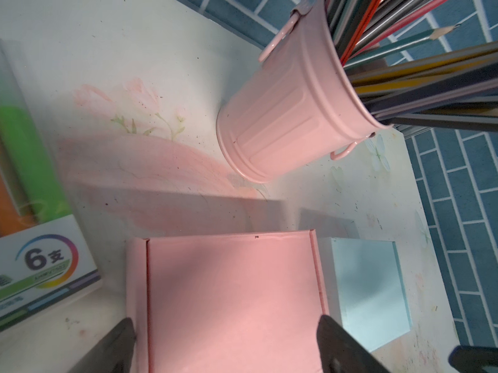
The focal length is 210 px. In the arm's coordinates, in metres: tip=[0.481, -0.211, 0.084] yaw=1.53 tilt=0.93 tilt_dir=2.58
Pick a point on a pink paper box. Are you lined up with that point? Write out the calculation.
Pink paper box: at (227, 305)
Where the gripper would land if lowered straight down: (193, 316)
Gap right in the picture ≈ 0.022 m
Gap up in the picture ≈ 0.004 m
Picture right, in the arm's axes = (cos(yaw), sin(yaw)) = (cos(1.53), sin(1.53)) = (0.041, 0.999)
Picture up, in the arm's axes = (-sin(yaw), cos(yaw)) = (-0.999, 0.041)
Move = gap right × picture right + gap up × picture up = 0.022 × (0.041, 0.999) + 0.004 × (-0.999, 0.041) = (-0.003, 0.022) m
Goal = tip + move = (0.481, -0.211) + (-0.003, 0.022) = (0.478, -0.189) m
Length of the move = √((-0.003)² + 0.022²) = 0.022 m
Lined up (within 0.02 m)? 0.022 ≥ 0.02, so no
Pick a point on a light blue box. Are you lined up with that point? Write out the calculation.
Light blue box: at (366, 298)
Where the gripper would land if lowered straight down: (193, 316)
Gap right in the picture ≈ 0.201 m
Gap up in the picture ≈ -0.003 m
Picture right, in the arm's axes = (cos(yaw), sin(yaw)) = (cos(1.53), sin(1.53)) = (0.041, 0.999)
Picture up, in the arm's axes = (-sin(yaw), cos(yaw)) = (-0.999, 0.041)
Move = gap right × picture right + gap up × picture up = 0.201 × (0.041, 0.999) + (-0.003) × (-0.999, 0.041) = (0.011, 0.201) m
Goal = tip + move = (0.481, -0.211) + (0.011, 0.201) = (0.492, -0.010) m
Length of the move = √(0.011² + 0.201²) = 0.201 m
Lined up (within 0.02 m)? 0.201 ≥ 0.02, so no
